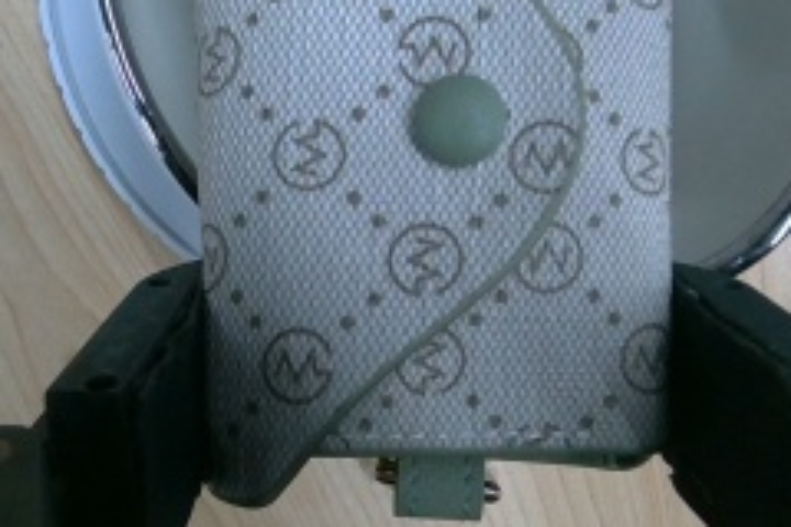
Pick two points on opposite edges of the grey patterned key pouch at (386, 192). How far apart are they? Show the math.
True size: about 5.4 cm
Opposite edges: (202, 192), (667, 192)
Apparent size = 667 - 202 = 465 px
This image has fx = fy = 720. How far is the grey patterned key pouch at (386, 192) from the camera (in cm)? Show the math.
Distance from the camera = focal length * true size / apparent size = 720 * 5.4 / 465 = 8.4 cm
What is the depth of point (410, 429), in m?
0.083
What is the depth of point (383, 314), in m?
0.082
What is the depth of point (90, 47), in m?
0.162
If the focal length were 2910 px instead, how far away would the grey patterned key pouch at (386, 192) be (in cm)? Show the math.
Distance from the camera = focal length * true size / apparent size = 2910 * 5.4 / 465 = 33.8 cm
